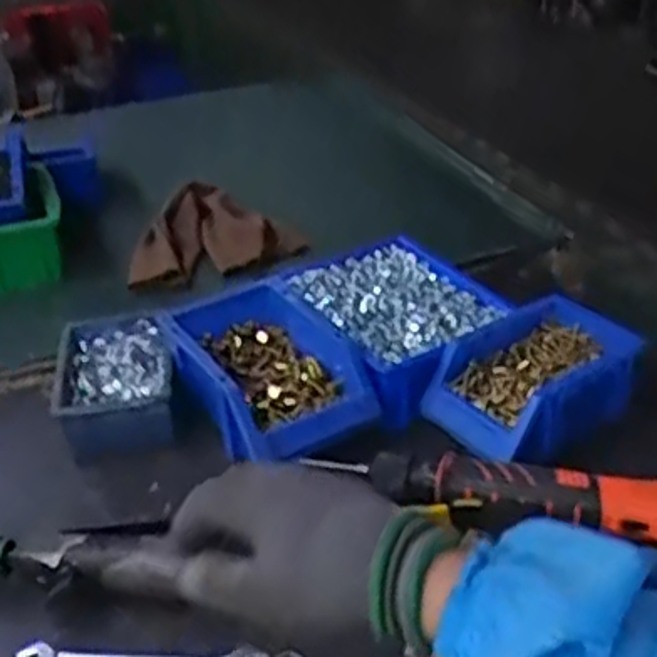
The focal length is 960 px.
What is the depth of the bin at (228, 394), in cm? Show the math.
Endpoints: (231, 290), (313, 453)
Actual size ~ 15.1 cm
Apparent size = sqrt((313 - 231)**2 + (453 - 290)**2) = 182 px
Depth = focal length * actual size / apparent size = 960 * 15.1 / 182 = 79.6 cm
